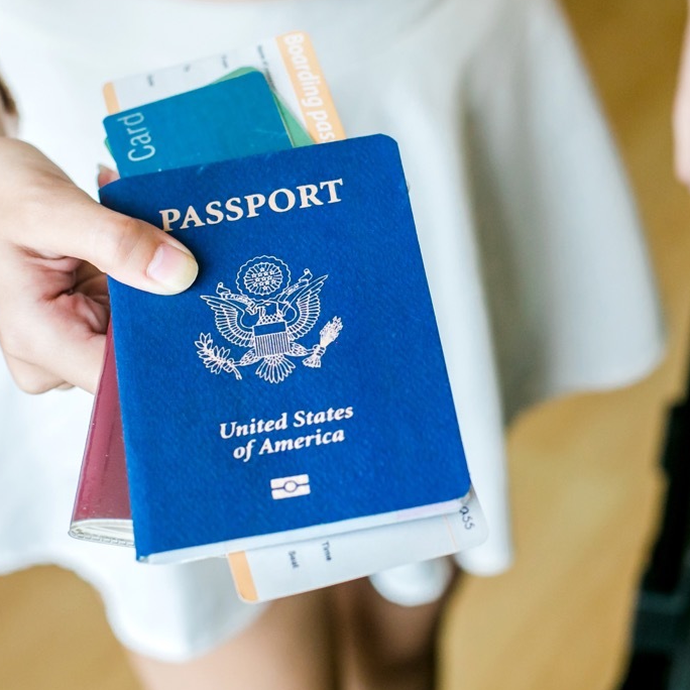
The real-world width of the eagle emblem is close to 4.3 centimetres.
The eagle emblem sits 49.3 centimetres from the camera.
